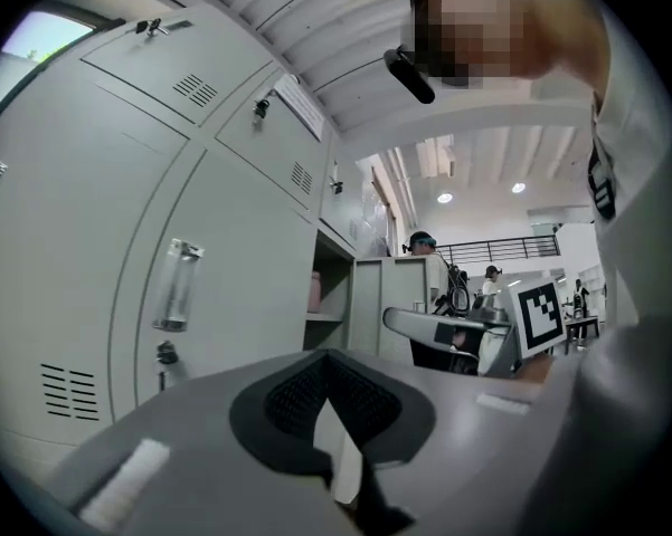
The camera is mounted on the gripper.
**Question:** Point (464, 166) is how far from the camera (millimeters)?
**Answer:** 3879 mm

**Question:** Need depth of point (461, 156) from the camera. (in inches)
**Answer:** 142 in

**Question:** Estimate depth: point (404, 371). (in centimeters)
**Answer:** 8 cm

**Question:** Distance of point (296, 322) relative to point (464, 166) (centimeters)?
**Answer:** 609 cm

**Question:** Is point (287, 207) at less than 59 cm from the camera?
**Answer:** Yes

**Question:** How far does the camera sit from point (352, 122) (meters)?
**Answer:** 1.34 m

